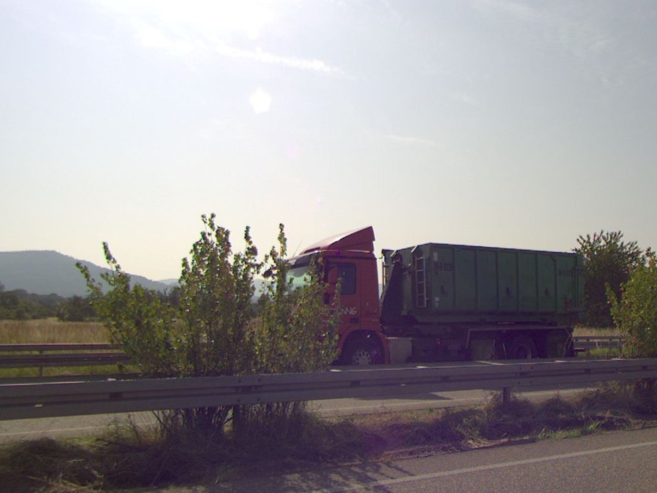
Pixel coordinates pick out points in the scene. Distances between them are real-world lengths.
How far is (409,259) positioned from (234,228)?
9015 mm

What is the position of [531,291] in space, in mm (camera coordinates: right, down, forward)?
(5707, 1219, 17816)

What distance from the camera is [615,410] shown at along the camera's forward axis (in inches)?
360

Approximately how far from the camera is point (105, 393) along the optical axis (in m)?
6.18

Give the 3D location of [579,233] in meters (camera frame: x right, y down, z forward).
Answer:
(25.12, -1.25, 63.29)

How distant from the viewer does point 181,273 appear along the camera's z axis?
296 inches

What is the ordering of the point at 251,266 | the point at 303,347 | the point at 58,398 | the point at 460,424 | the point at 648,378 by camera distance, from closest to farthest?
the point at 58,398, the point at 251,266, the point at 303,347, the point at 460,424, the point at 648,378

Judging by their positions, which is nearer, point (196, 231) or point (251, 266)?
point (251, 266)

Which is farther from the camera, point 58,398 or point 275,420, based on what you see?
point 275,420

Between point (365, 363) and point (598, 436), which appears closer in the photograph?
point (598, 436)

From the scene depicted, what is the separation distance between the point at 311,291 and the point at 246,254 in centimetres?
82

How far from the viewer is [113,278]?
22.4 feet

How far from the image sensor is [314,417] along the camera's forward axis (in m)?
7.37

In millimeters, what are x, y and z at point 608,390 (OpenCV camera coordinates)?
(4404, 2167, 9755)

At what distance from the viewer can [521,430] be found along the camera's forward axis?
796 centimetres

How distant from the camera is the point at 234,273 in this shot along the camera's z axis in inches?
266

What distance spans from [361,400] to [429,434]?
2.52 meters

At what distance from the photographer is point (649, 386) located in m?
10.1

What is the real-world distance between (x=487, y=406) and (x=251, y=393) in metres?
3.63

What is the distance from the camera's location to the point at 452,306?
57.4ft

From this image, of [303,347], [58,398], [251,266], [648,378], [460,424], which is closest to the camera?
[58,398]

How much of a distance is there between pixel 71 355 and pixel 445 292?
986 centimetres

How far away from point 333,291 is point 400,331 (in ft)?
28.3
